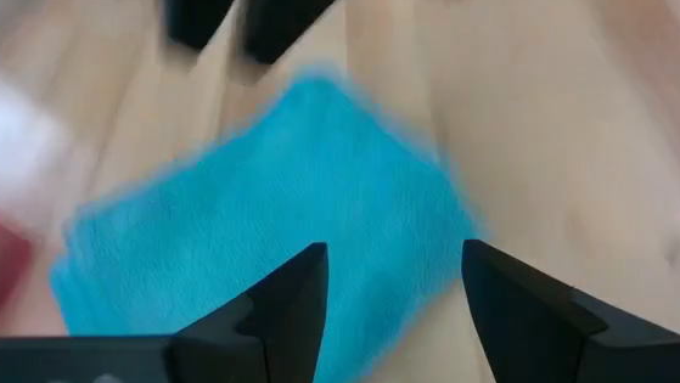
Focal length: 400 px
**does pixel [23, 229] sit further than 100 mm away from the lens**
Yes

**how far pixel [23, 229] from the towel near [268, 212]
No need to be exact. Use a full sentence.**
The actual distance between pixel [23, 229] and the towel near [268, 212] is close to 157 mm.

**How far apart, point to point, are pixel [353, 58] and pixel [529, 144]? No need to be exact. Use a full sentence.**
distance from pixel [353, 58] to pixel [529, 144] is roughly 114 mm

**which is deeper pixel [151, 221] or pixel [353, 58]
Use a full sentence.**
Of the two, pixel [151, 221] and pixel [353, 58], the farther is pixel [353, 58].

